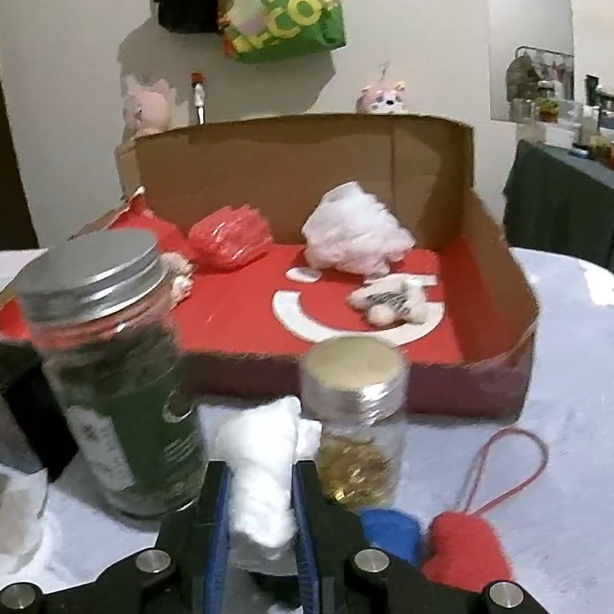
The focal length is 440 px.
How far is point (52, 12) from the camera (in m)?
1.104
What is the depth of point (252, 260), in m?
0.435
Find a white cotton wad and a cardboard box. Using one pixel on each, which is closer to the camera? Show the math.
White cotton wad: pixel (259, 444), depth: about 11.7 cm
Cardboard box: pixel (275, 166), depth: about 42.3 cm
Compare the depths: 11.7 < 42.3
Closer: white cotton wad
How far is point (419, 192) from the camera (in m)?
0.393
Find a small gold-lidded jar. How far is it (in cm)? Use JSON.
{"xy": [354, 379], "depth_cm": 15.2}
